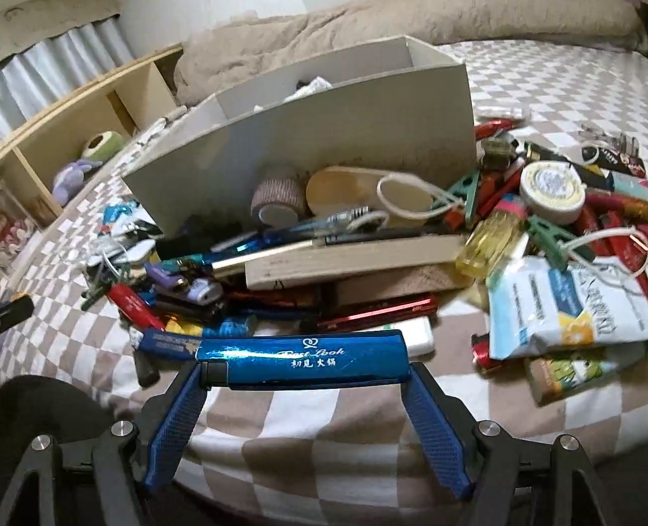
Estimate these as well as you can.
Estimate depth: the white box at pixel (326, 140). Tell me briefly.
In this image, the depth of the white box at pixel (326, 140) is roughly 21.0 cm.
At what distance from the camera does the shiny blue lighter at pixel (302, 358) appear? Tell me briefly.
The shiny blue lighter at pixel (302, 358) has a depth from the camera of 10.1 cm.
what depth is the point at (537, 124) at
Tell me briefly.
The distance between the lens and the point at (537, 124) is 29.3 cm.
